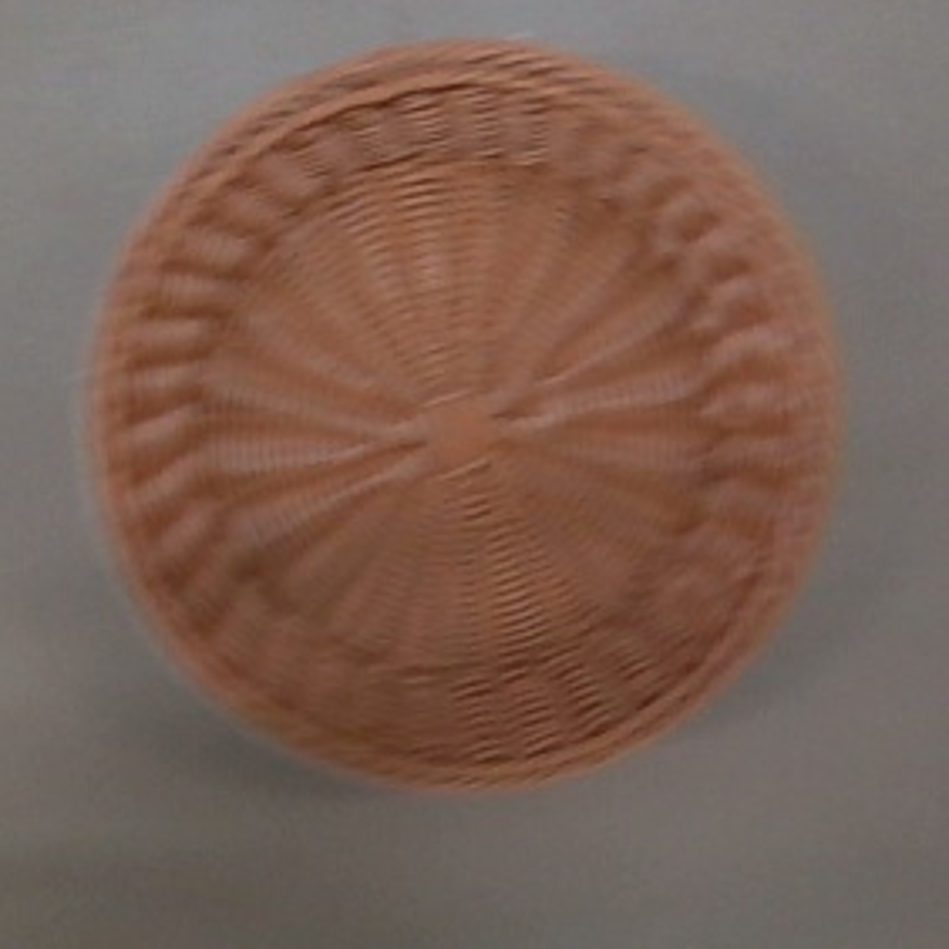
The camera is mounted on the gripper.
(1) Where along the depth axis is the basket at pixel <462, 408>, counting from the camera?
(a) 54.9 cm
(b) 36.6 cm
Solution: (a) 54.9 cm
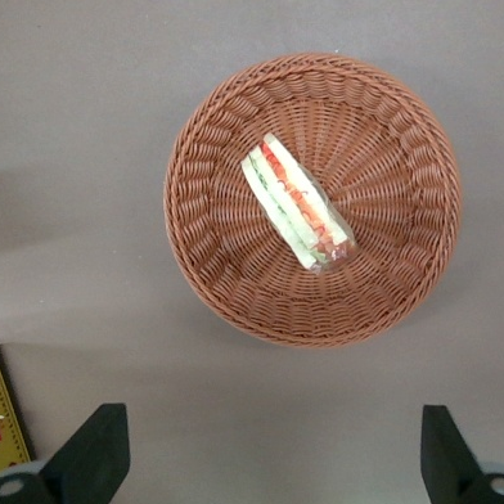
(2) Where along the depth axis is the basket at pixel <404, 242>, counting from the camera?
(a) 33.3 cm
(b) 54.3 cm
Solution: (b) 54.3 cm
